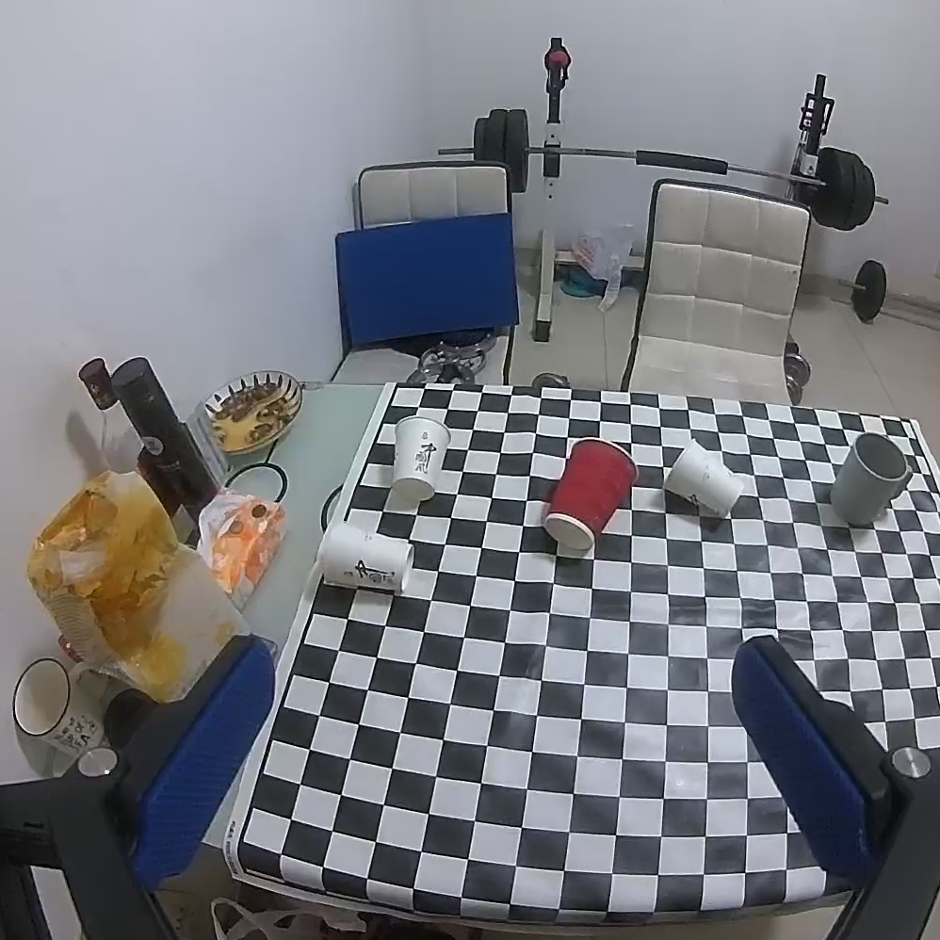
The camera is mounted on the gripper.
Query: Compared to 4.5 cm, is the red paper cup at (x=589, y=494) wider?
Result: Yes
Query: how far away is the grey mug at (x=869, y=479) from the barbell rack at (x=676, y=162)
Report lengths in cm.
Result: roughly 164.4 cm
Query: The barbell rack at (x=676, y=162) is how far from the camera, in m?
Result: The depth is 1.806 m.
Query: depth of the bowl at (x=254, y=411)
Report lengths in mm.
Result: Roughly 838 mm from the viewpoint.
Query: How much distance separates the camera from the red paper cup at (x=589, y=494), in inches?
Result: The red paper cup at (x=589, y=494) sits about 25.5 in away.
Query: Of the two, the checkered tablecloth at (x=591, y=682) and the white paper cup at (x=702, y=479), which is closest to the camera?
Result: The checkered tablecloth is closest.
